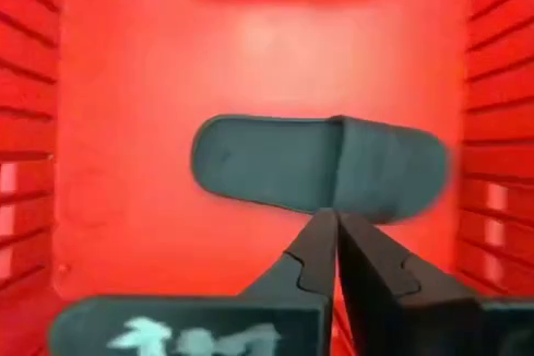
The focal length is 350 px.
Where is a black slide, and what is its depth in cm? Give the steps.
Location: (353, 165)
Edges: (193, 145), (444, 181)
Size in the image = √((444 - 193)² + (181 - 145)²) = 254 px
Actual size ≈ 23.7 cm
Distance from the camera = focal length × actual size / size in the image = 350 × 23.7 / 254 = 32.7 cm
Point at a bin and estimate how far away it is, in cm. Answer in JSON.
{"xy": [486, 54], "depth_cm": 32.7}
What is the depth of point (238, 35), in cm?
34.3
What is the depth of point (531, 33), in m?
0.274
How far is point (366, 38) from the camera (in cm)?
36.3
